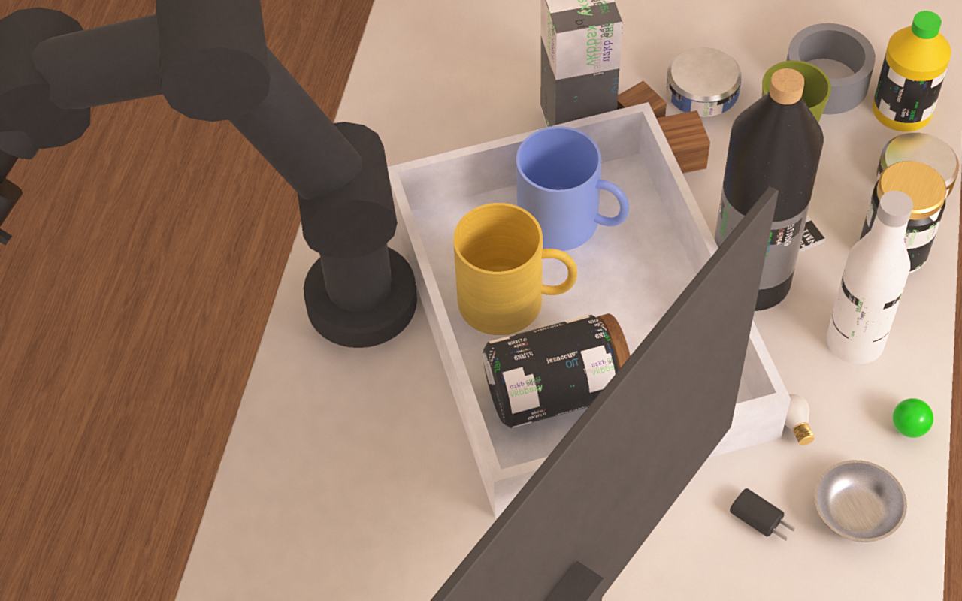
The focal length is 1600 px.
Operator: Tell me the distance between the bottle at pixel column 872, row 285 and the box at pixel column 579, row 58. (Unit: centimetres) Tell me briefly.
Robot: Close to 40cm.
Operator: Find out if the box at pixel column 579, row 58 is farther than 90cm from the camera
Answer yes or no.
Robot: Yes
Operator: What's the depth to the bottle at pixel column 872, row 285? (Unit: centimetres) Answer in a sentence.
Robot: I'd say 154cm.
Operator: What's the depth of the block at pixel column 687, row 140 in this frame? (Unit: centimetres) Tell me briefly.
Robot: 177cm or so.
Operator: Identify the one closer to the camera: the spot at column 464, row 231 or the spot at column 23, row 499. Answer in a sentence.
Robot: That would be the spot at column 464, row 231.
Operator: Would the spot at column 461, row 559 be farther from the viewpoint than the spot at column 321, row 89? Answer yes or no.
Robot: No
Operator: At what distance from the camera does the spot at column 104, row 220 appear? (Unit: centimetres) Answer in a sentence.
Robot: It's roughly 293cm from the lens.
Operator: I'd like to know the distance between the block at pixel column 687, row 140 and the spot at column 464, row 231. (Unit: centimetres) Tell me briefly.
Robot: Around 29cm, point to point.
